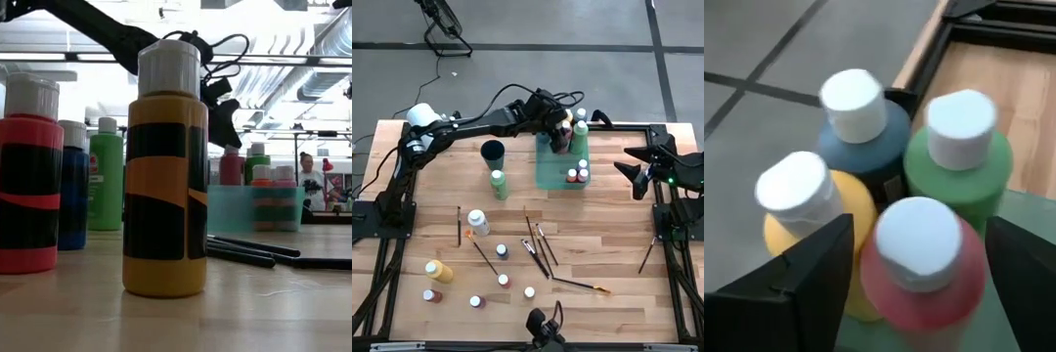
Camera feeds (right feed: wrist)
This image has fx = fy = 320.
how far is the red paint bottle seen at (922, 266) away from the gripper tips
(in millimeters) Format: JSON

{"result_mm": 15}

